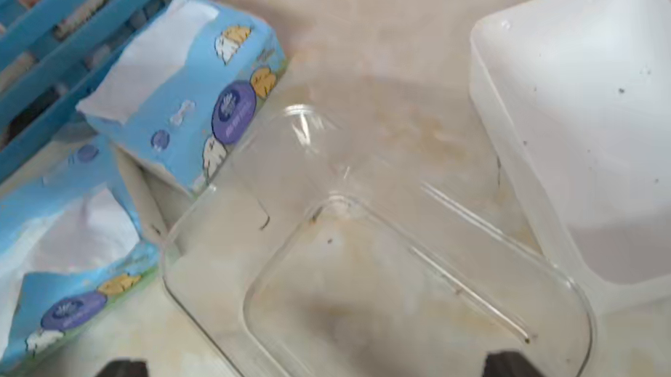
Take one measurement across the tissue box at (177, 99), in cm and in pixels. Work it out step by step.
Actual size ≈ 13.8 cm
Endpoints: (134, 157), (245, 13)
Size in pixels = √((245 − 134)² + (157 − 13)²) = 182 px
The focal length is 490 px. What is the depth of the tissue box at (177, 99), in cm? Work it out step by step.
Depth = focal length × actual size ÷ size in pixels = 490 × 13.8 ÷ 182 = 37.2 cm
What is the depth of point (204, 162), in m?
0.38
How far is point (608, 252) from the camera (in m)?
0.30
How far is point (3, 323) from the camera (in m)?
0.29
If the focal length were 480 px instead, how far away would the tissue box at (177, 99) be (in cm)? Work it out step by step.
Depth = focal length × actual size ÷ size in pixels = 480 × 13.8 ÷ 182 = 36.4 cm
